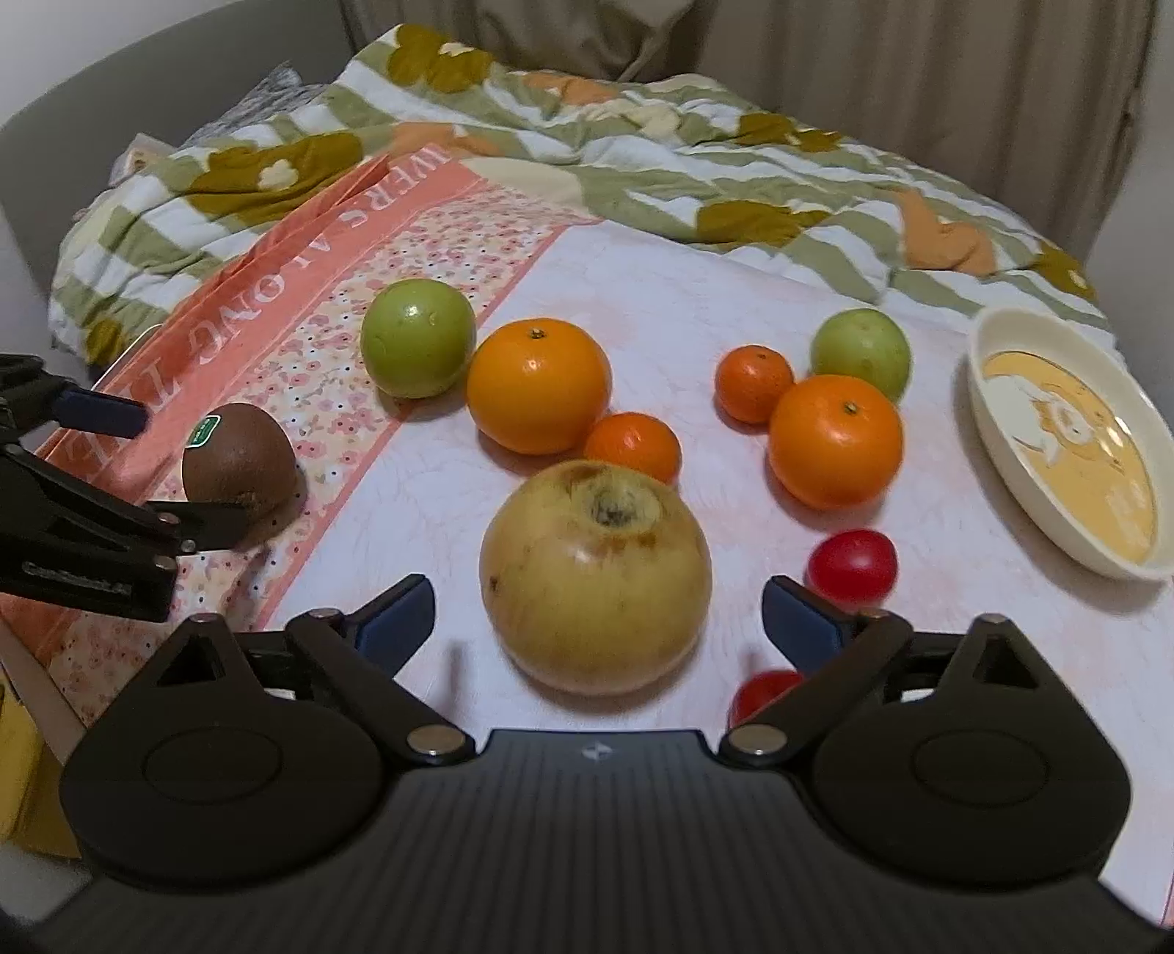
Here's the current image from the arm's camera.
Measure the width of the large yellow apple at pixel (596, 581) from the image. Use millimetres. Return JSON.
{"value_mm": 68}
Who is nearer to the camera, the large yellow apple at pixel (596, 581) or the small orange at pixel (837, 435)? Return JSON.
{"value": "large yellow apple"}
